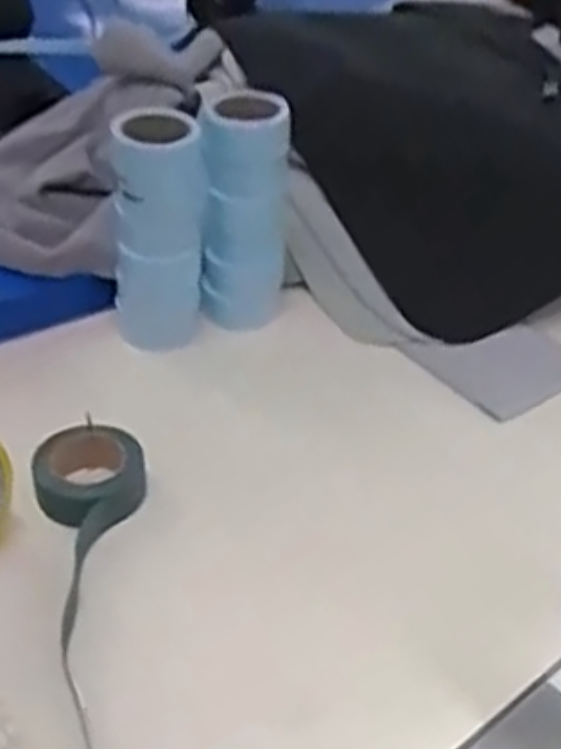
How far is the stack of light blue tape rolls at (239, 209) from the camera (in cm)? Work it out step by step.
Endpoints: (246, 88), (246, 329)
Real size ≈ 14.9 cm
Apparent size = 329 - 88 = 241 px
Focal length ≈ 1080 px
Depth = focal length × real size / apparent size = 1080 × 14.9 / 241 = 66.8 cm
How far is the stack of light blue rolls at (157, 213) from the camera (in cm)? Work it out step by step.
Endpoints: (156, 107), (165, 349)
Real size ≈ 14.4 cm
Apparent size = √((165 - 156)² + (349 - 107)²) = 242 px
Depth = focal length × real size / apparent size = 1080 × 14.4 / 242 = 64.3 cm
